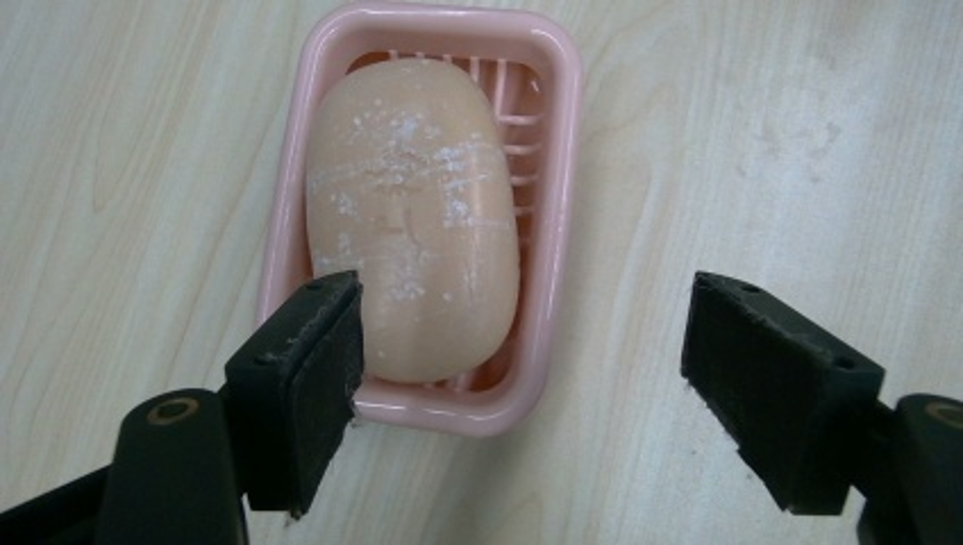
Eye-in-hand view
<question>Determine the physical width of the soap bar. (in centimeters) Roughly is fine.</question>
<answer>About 5 cm.</answer>
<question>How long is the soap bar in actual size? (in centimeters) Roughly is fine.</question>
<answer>About 9 cm.</answer>
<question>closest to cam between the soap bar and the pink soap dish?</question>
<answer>The soap bar.</answer>
